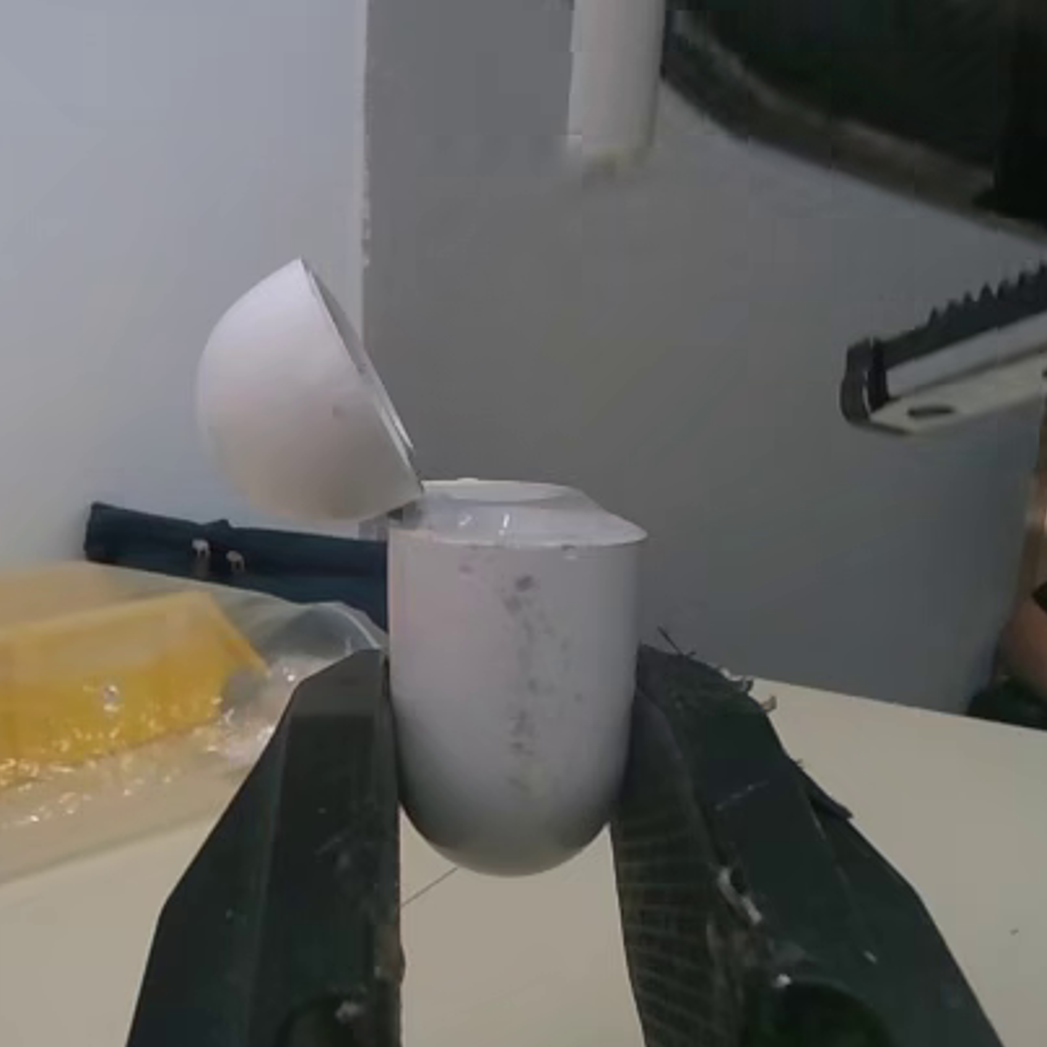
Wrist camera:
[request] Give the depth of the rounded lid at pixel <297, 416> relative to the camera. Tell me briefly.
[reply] Depth: 7.9 centimeters.
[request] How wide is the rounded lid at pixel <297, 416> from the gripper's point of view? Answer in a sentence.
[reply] It's about 1.5 centimeters across.
